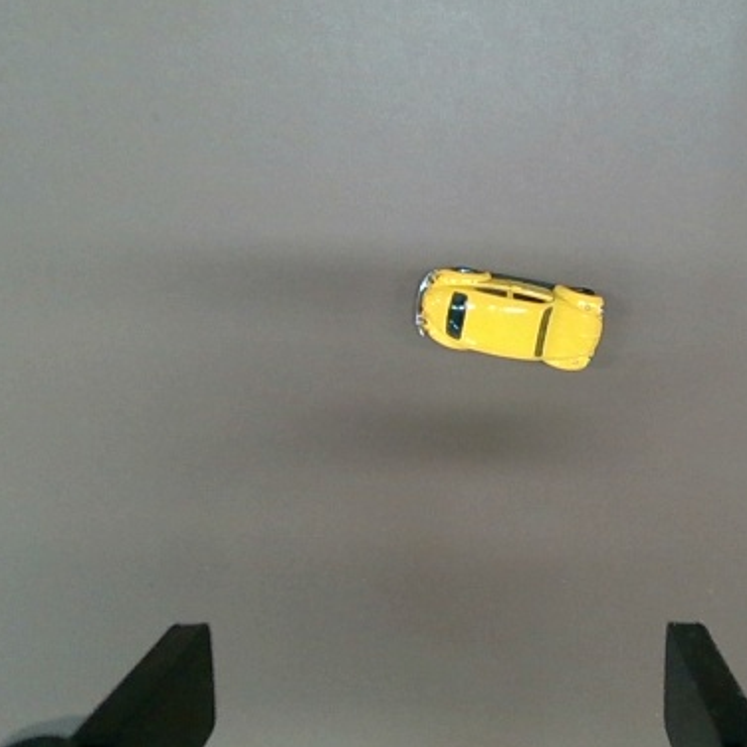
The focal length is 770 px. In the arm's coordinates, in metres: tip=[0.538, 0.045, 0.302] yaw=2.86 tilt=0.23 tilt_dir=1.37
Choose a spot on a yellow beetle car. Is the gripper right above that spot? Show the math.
Yellow beetle car: pixel (504, 316)
Going straight down, the gripper lands at: (459, 305)
Error right in the picture ≈ 0.024 m
Error up in the picture ≈ -0.005 m
Picture right, in the arm's axes = (cos(yaw), sin(yaw)) = (cos(2.86), sin(2.86)) = (-0.961, 0.278)
Picture up, in the arm's axes = (-sin(yaw), cos(yaw)) = (-0.278, -0.961)
Move = error right × picture right + error up × picture up = 0.024 × (-0.961, 0.278) + (-0.005) × (-0.278, -0.961) = (-0.022, 0.011) m
New position = tip + move = (0.538, 0.045) + (-0.022, 0.011) = (0.516, 0.056) m
Distance to move = √((-0.022)² + 0.011²) = 0.025 m
Lined up (within 0.02 m)? 0.025 ≥ 0.02, so no
